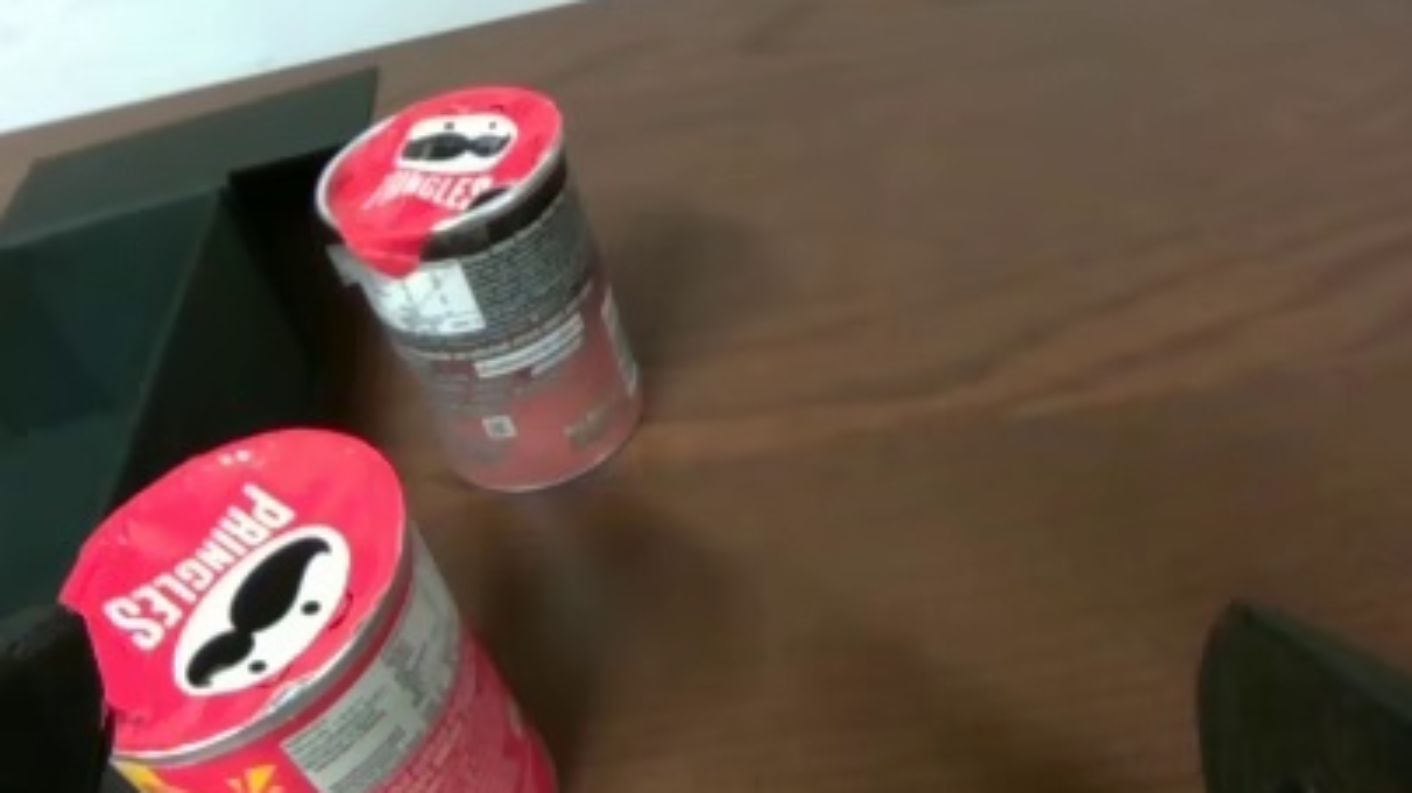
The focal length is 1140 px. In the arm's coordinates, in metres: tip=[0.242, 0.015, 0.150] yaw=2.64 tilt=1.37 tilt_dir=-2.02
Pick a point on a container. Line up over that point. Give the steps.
Container: at (330, 742)
Where the gripper would land: below the image
Error right in the image: about -0.072 m
Error up in the image: about 0.051 m
Image right, in the arm's axes = (cos(yaw), sin(yaw)) = (cos(2.64), sin(2.64)) = (-0.877, 0.481)
Image up, in the arm's axes = (-sin(yaw), cos(yaw)) = (-0.481, -0.877)
Move = error right * image right + error up * image up = -0.072 * (-0.877, 0.481) + 0.051 * (-0.481, -0.877) = (0.039, -0.079) m
New position = tip + move = (0.242, 0.015) + (0.039, -0.079) = (0.281, -0.064) m
Distance to move = sqrt(0.039^2 + (-0.079)^2) = 0.088 m
Already lined up (within 0.02 m)? 0.088 >= 0.02, so no
